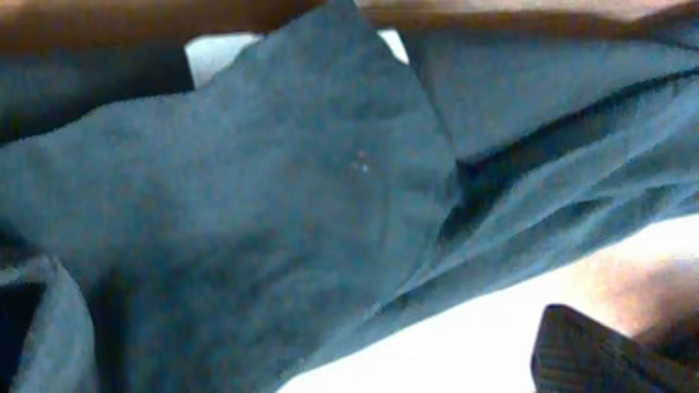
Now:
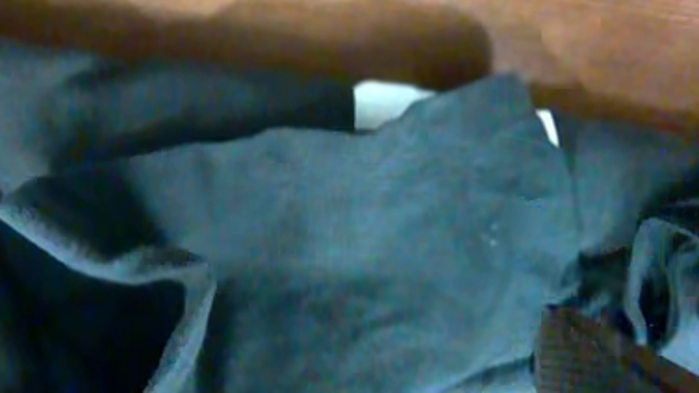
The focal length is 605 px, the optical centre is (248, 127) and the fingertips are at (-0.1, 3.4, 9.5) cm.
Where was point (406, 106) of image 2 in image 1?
[237, 53]
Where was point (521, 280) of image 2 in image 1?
[403, 200]
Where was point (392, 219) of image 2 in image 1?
[258, 169]
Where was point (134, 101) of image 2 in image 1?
out of view
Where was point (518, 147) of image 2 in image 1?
[363, 70]
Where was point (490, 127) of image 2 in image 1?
[330, 56]
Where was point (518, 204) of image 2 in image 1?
[378, 127]
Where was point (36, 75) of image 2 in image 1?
out of view
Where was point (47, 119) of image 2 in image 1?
out of view
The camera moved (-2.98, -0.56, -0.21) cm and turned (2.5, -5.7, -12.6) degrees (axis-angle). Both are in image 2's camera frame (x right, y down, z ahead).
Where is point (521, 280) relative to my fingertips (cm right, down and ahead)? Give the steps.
Same point in image 1: (403, 200)
Lens distortion: small
Corrected for the turn = (403, 200) rotated by (-2.5, 5.7, 12.6) degrees = (446, 269)
Disparity in x = 446 - 521 = -75 px
Pixels from centre = 446 - 248 = 198 px
Depth = (focal length * move right - pixels from centre * move ahead) / disparity = (605 * (-2.98) - 198 * (-0.21)) / (-75) = (-1802.9 - (-41.58)) / (-75) = -1761.32 / (-75) = 23.5 cm
Right of the camera = (x - centre x) * depth / focal length = (521 - 248) * 23.5 / 605 = 10.6 cm
Down from the camera = (y - centre y) * depth / focal length = (280 - 127) * 23.5 / 605 = 5.9 cm
Offset = (right, down, depth) - fingertips = (10.6, 5.9, 23.5) - (-0.1, 3.4, 9.5) = (10.7, 2.5, 14.0) cm
Is that point where the fingertips would close? no
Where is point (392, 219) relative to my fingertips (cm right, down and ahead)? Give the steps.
Same point in image 1: (258, 169)
Lens distortion: small
Corrected for the turn = (258, 169) rotated by (-2.5, 5.7, 12.6) degrees = (306, 204)
Disparity in x = 306 - 392 = -86 px
Pixels from centre = 306 - 248 = 58 px
Depth = (focal length * move right - pixels from centre * move ahead) / disparity = (605 * (-2.98) - 58 * (-0.21)) / (-86) = (-1802.9 - (-12.18)) / (-86) = -1790.72 / (-86) = 20.8 cm
Right of the camera = (x - centre x) * depth / focal length = (392 - 248) * 20.8 / 605 = 5.0 cm
Down from the camera = (y - centre y) * depth / focal length = (219 - 127) * 20.8 / 605 = 3.2 cm
Offset = (right, down, depth) - fingertips = (5.0, 3.2, 20.8) - (-0.1, 3.4, 9.5) = (5.1, -0.2, 11.3) cm
Is that point where the fingertips would close? no
